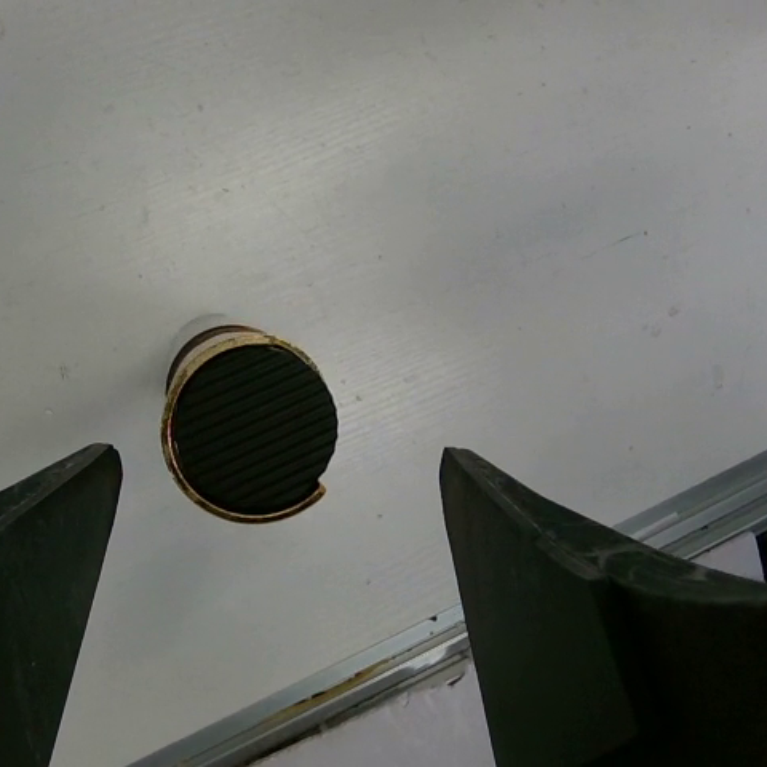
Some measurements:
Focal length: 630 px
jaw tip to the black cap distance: 0.016 m
